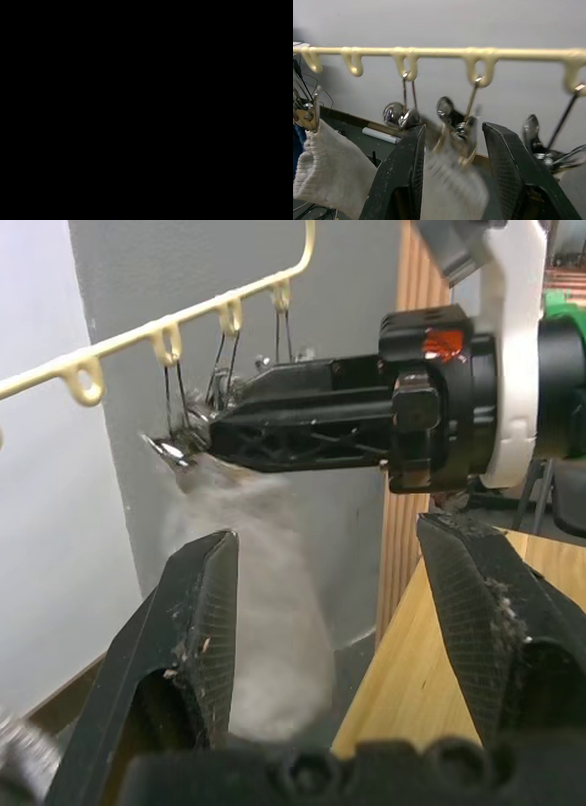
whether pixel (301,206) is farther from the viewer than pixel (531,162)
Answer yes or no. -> Yes.
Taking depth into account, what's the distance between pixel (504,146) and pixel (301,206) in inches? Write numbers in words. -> Forty-four inches.
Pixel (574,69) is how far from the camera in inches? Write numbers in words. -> Five inches.
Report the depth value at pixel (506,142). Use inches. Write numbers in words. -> Three inches.
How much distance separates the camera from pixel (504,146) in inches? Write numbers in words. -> Three inches.
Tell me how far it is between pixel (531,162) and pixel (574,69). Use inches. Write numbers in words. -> Four inches.
